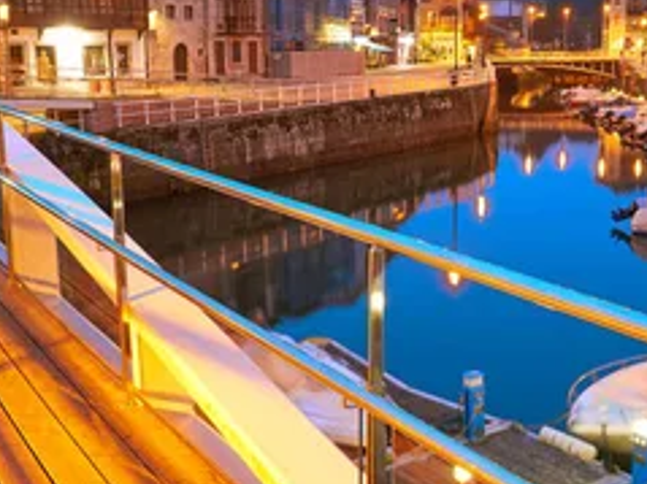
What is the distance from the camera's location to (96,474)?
11.7 feet

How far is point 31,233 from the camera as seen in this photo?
5.92 metres

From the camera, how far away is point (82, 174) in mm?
30246

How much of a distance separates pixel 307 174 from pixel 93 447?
116 feet

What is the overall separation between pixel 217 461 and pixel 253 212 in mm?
28925

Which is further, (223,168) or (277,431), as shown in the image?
(223,168)

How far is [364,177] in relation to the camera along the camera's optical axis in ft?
131

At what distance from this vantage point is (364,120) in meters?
42.8

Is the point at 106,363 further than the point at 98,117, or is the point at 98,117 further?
the point at 98,117

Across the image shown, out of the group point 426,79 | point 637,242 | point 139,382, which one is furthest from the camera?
point 426,79

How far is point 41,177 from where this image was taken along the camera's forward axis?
18.8ft

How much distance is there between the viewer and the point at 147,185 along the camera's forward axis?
31.5 m

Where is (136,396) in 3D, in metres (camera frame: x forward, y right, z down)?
(4.24, -0.84, 0.70)

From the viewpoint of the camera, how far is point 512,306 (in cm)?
2159

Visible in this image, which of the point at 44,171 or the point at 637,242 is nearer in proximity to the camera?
the point at 44,171

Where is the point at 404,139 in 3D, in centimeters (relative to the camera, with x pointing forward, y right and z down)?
(4641, 427, -536)

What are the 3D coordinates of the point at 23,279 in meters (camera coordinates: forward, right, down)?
(6.05, -1.93, 0.24)

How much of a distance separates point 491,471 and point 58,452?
230cm

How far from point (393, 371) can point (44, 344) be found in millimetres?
13441

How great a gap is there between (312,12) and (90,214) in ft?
205

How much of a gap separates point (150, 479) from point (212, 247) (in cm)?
2462

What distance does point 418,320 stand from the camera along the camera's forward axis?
835 inches

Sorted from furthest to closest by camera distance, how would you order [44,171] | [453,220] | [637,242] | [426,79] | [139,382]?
[426,79] > [453,220] > [637,242] > [44,171] > [139,382]
